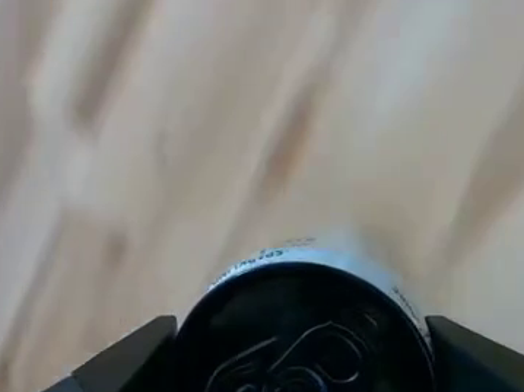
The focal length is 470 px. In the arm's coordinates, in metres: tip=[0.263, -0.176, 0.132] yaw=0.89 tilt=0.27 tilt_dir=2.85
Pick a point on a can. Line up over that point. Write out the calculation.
Can: at (304, 379)
Spot straight below the gripper: (307, 339)
Error right in the image ≈ 0.000 m
Error up in the image ≈ -0.003 m
Image right, in the arm's axes = (cos(yaw), sin(yaw)) = (cos(0.89), sin(0.89)) = (0.629, 0.777)
Image up, in the arm's axes = (-sin(yaw), cos(yaw)) = (-0.777, 0.629)
Move = error right · image right + error up · image up = 0.000 · (0.629, 0.777) + (-0.003) · (-0.777, 0.629) = (0.002, -0.002) m
Target = tip + move = (0.263, -0.176) + (0.002, -0.002) = (0.265, -0.178) m
Length of the move = √(0.002² + (-0.002)²) = 0.003 m
Lined up before moving (within 0.02 m)? 0.003 < 0.02, so yes
